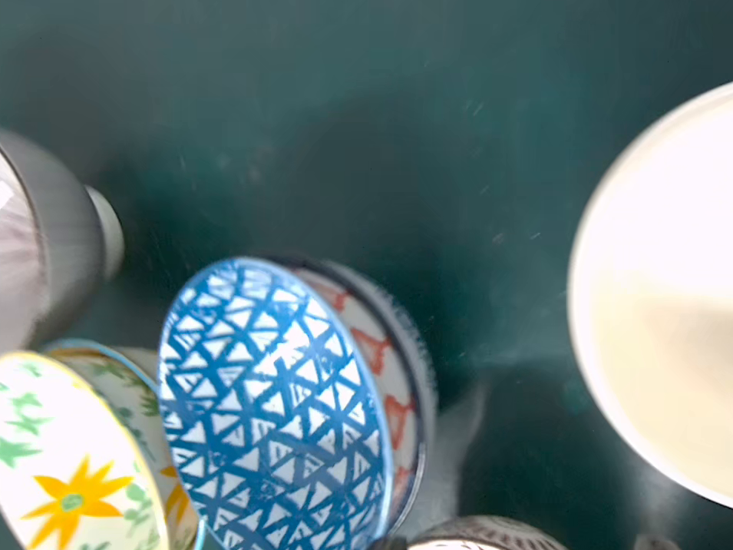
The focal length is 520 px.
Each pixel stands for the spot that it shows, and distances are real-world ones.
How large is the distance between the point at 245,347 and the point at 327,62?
127mm

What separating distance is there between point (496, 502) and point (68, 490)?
0.222 meters

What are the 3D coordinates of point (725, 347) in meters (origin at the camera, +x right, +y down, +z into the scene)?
(0.132, 0.025, 0.165)

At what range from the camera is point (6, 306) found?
12.91 inches

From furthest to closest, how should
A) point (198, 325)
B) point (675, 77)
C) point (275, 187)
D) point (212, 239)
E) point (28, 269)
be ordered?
1. point (28, 269)
2. point (212, 239)
3. point (275, 187)
4. point (198, 325)
5. point (675, 77)

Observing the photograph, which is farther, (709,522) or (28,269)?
(28,269)

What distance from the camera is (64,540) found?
0.306 m

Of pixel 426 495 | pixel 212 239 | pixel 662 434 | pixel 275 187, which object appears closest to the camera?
pixel 662 434

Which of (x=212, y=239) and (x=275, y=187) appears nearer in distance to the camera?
(x=275, y=187)

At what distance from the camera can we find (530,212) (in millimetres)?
211

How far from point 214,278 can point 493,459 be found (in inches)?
5.53

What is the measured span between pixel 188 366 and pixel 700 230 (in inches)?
8.29

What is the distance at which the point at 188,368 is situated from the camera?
0.784ft

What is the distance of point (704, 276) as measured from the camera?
0.549 ft

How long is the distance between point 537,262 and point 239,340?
0.130 metres

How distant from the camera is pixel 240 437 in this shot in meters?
0.241

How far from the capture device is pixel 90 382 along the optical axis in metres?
0.250

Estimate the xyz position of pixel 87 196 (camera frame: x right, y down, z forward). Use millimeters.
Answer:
(-136, -37, 309)

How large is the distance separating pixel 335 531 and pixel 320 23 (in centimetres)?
20.9

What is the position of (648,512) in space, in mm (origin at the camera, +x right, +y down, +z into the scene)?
(120, 96, 199)

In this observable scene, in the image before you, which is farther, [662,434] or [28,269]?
[28,269]

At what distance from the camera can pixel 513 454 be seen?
22.8 centimetres

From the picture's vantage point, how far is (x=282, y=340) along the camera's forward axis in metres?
0.237
